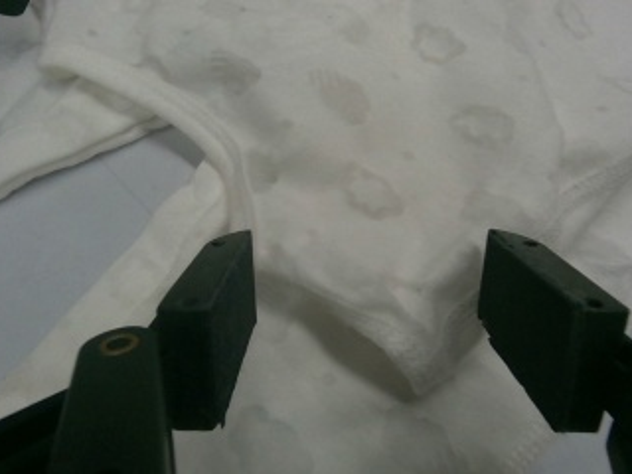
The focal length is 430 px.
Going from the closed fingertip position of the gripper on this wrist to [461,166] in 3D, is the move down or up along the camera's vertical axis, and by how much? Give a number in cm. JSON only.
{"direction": "up", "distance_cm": 3.0}

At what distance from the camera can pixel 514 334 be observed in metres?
0.081

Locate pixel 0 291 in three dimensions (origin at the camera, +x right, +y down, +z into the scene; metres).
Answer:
(-0.092, 0.016, 0.127)

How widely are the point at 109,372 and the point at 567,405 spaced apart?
0.070m

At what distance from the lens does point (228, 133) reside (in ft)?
0.452

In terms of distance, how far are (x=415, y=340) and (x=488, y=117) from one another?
74 millimetres

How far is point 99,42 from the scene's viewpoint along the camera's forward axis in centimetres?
15.7

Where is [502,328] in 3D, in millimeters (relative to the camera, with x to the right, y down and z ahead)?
(38, 19, 85)

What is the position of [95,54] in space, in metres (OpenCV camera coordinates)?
(-0.078, -0.065, 0.153)

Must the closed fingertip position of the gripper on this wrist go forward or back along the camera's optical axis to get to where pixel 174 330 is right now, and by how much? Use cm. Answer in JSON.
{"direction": "back", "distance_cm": 4.4}

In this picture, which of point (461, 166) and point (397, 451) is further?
point (461, 166)

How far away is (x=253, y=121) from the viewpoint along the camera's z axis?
0.445 feet

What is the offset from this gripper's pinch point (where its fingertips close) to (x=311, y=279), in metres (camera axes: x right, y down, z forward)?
(-0.014, 0.003, 0.005)

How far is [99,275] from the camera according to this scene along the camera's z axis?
0.128 m

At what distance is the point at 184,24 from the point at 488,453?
160 mm

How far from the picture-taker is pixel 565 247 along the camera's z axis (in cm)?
12.2

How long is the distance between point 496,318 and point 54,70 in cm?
16.6

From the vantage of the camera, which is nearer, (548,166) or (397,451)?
(397,451)

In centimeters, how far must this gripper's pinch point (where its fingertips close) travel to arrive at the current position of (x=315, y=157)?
3.9

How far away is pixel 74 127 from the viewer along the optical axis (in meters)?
0.147

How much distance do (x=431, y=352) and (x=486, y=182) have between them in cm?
5.3

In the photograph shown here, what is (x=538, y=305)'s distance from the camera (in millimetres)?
74

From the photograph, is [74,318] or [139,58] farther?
[139,58]

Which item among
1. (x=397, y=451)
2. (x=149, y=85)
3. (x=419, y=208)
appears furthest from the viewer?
(x=149, y=85)

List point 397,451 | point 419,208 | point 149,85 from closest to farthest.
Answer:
point 397,451
point 419,208
point 149,85

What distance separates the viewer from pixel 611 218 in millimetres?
127
